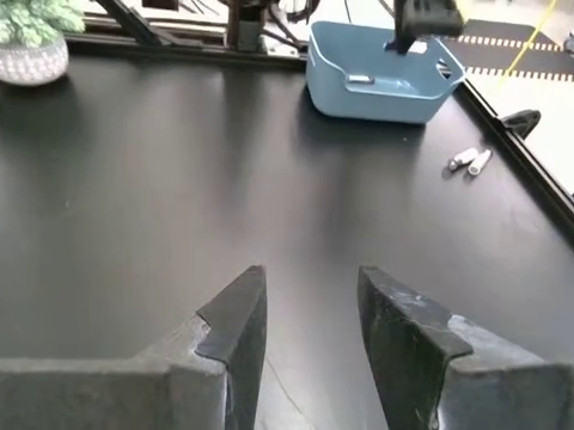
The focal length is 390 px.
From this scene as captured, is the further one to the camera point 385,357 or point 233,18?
point 233,18

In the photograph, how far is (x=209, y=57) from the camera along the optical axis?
1.957ft

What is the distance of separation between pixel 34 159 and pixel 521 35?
15.335 feet

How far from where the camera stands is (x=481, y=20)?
4.005 metres

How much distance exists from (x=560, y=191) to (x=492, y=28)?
165.43 inches

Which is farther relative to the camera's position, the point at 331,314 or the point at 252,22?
the point at 252,22

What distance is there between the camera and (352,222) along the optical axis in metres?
0.419

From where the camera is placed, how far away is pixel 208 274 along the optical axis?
34.4 cm

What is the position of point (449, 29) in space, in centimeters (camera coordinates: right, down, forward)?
(15.6, -18.0, 38.0)

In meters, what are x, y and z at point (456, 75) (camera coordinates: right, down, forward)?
(0.239, -0.197, 0.557)

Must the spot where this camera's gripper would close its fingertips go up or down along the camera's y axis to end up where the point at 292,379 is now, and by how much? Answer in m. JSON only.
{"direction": "down", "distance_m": 0.105}

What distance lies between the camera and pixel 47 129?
435 millimetres

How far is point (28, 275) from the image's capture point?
311 mm

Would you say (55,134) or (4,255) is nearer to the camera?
(4,255)

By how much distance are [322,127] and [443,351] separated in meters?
0.494

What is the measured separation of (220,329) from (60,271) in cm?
31.0

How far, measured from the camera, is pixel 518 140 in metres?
0.575

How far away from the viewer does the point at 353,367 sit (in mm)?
306

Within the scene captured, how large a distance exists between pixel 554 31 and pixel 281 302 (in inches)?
198.03

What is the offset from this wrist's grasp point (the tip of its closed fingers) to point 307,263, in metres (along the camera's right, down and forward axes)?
(0.013, 0.027, 0.261)

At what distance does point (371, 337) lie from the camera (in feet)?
0.301

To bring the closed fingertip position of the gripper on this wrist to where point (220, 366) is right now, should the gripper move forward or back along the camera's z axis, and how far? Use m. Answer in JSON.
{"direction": "back", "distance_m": 0.052}

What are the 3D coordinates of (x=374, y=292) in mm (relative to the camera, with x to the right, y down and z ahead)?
(20, 18, 88)

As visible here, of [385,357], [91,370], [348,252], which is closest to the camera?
[91,370]

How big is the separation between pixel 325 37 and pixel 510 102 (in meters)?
2.795

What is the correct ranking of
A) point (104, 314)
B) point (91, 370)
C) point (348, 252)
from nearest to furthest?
point (91, 370)
point (104, 314)
point (348, 252)

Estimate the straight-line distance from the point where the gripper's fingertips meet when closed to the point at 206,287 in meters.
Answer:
0.241
